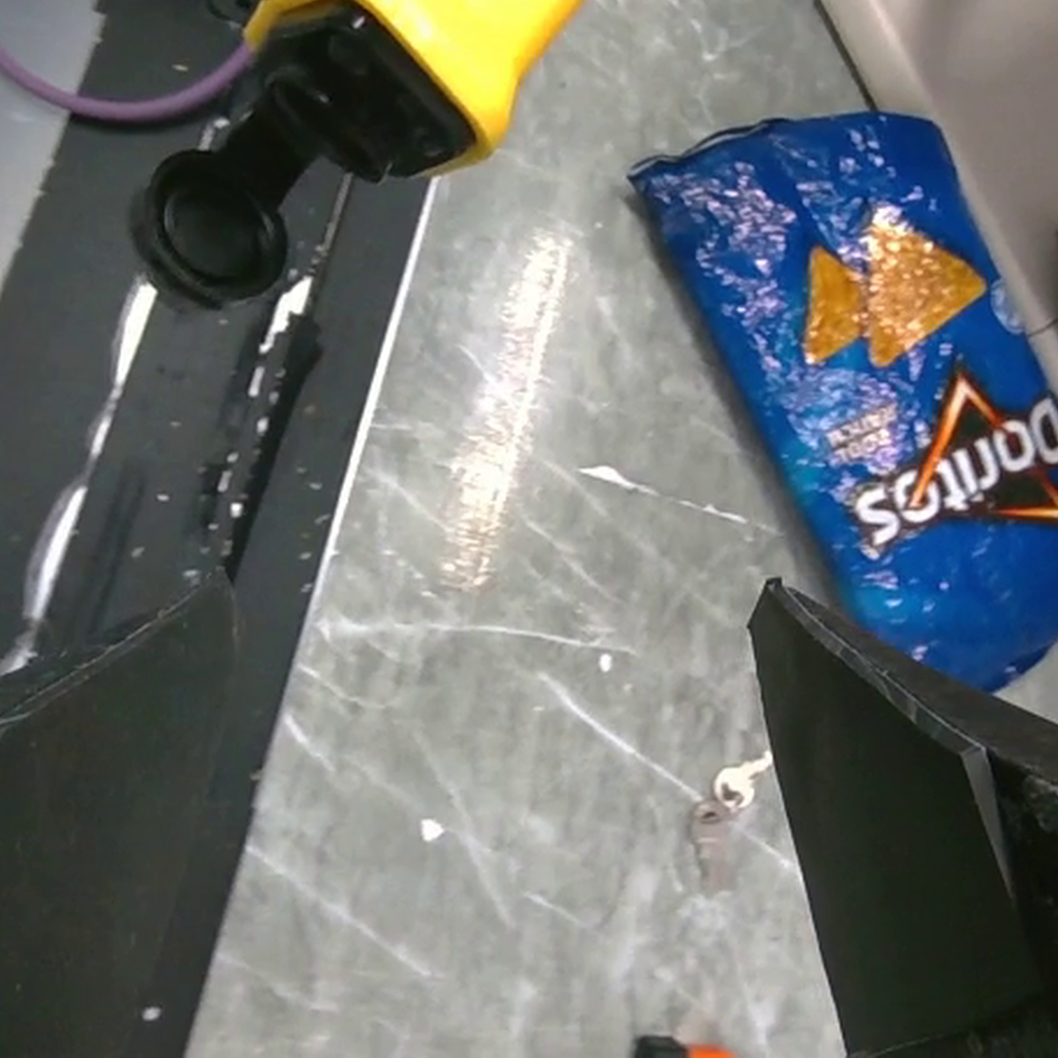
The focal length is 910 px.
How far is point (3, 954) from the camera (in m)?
0.09
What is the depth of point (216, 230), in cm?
12.9
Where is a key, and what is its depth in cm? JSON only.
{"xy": [708, 815], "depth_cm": 42.2}
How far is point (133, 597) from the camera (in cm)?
36.7
